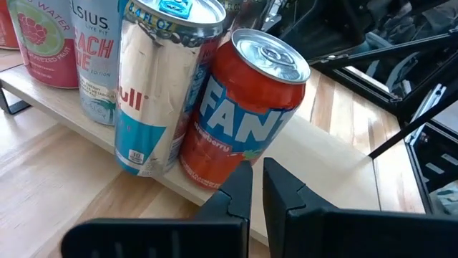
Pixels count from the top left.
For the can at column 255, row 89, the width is 5.6cm.
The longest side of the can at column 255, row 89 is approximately 12.4cm.
